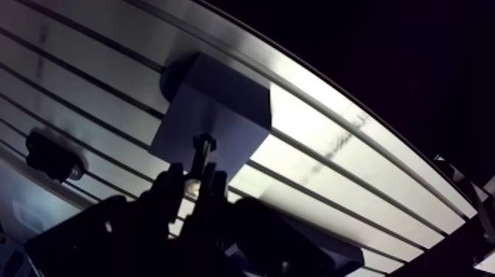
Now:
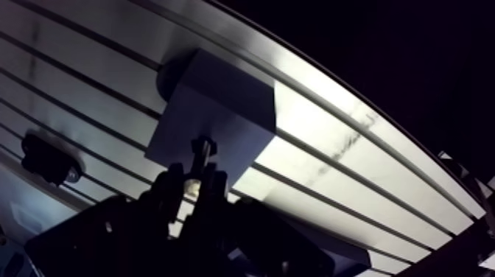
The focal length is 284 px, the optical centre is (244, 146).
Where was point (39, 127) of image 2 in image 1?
[44, 126]
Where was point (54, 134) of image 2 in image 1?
[59, 132]
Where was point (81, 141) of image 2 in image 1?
[85, 139]
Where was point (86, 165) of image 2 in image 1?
[89, 163]
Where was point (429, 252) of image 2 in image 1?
[422, 251]
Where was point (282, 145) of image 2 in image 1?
[278, 144]
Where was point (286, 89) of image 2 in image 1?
[281, 91]
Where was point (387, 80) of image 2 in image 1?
[383, 85]
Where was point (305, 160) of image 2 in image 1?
[299, 158]
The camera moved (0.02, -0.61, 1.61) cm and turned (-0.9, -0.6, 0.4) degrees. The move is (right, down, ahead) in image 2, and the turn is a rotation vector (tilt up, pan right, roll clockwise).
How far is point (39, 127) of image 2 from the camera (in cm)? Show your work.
Same point in image 1: (44, 126)
Lens distortion: too large to triangulate
Estimated depth ~ 29.6 cm
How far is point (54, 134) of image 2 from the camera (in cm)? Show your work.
Same point in image 1: (59, 132)
Lens distortion: too large to triangulate
Estimated depth ~ 30.1 cm
